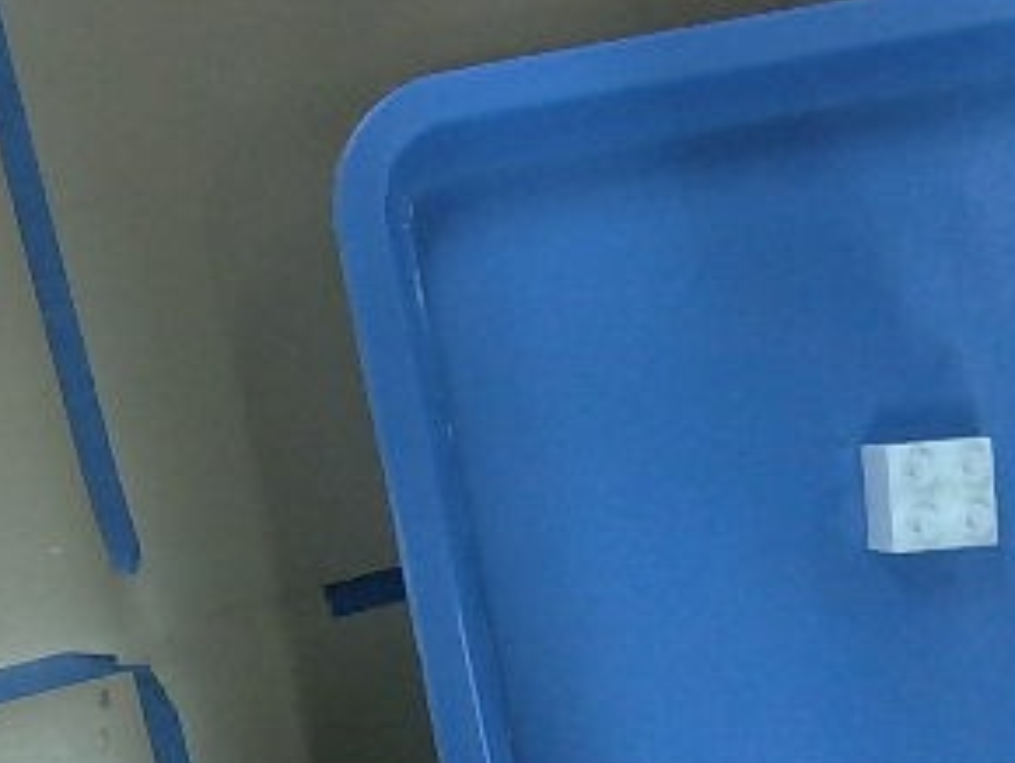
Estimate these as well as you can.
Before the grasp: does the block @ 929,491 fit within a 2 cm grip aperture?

No

